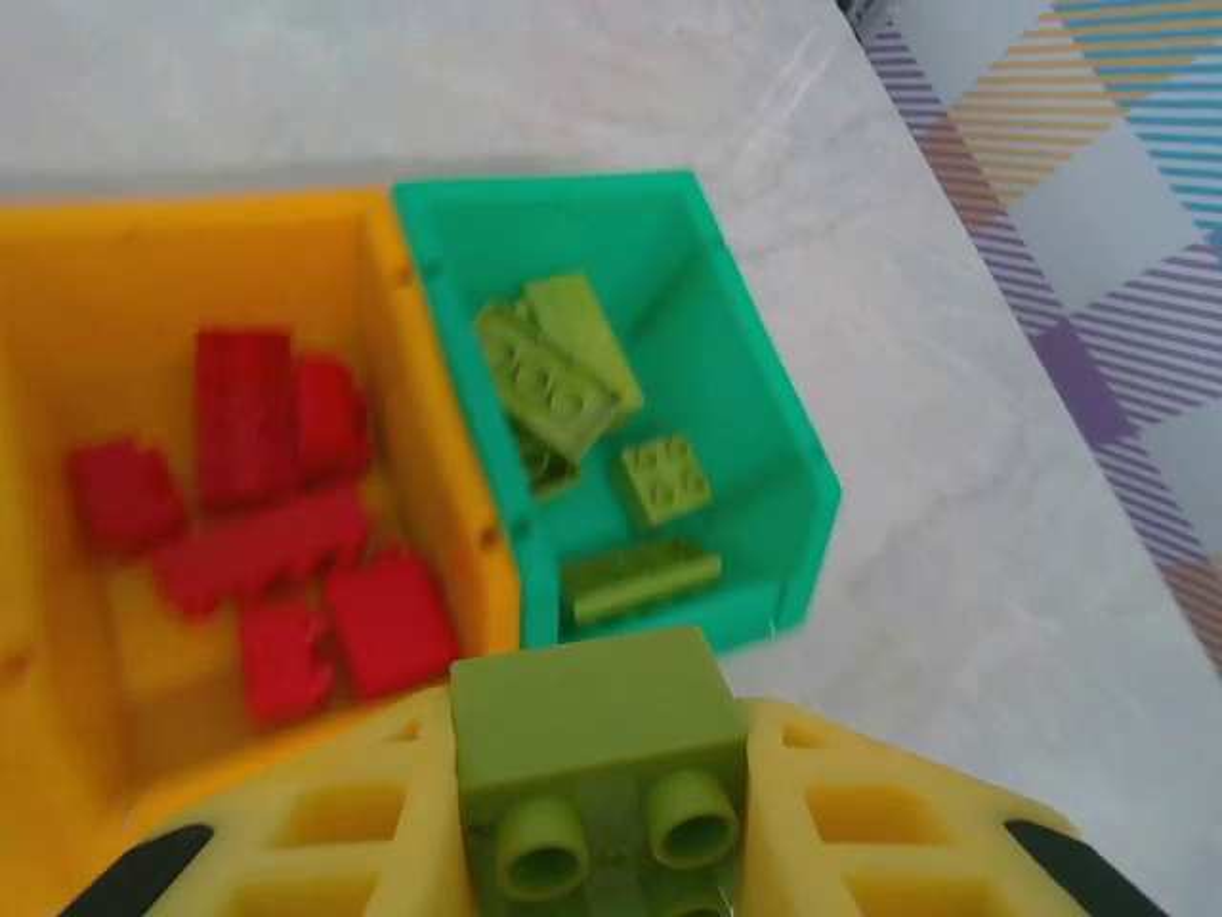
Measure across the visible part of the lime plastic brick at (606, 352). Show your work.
Real size ≈ 6.2 cm
Edge pixels: (541, 281), (643, 393)
Apparent size = √((643 − 541)² + (393 − 281)²) = 151 px
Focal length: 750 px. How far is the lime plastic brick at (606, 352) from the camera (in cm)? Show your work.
Depth = focal length × real size ÷ apparent size = 750 × 6.2 ÷ 151 = 30.8 cm
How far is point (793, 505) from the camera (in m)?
0.27
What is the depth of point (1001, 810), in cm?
6.3
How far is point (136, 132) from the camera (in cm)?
30.5
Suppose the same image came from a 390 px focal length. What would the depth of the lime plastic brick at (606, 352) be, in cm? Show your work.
Depth = focal length × real size ÷ apparent size = 390 × 6.2 ÷ 151 = 16.0 cm
